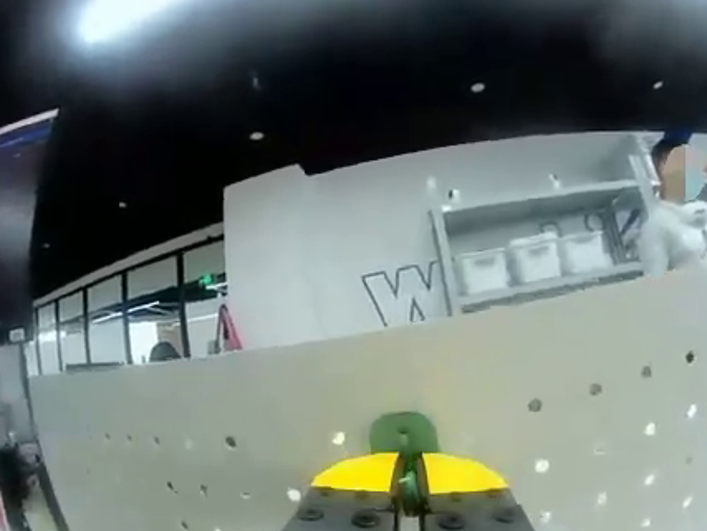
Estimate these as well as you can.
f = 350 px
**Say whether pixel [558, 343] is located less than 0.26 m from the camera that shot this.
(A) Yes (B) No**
(A)

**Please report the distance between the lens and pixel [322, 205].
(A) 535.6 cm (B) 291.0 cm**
(B)

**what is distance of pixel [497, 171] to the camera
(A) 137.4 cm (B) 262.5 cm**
(B)

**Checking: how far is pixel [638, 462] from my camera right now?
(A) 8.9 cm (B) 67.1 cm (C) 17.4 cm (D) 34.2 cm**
(A)

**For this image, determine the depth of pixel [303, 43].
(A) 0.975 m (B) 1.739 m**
(B)

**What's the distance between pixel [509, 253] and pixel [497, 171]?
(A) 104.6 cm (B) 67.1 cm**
(A)

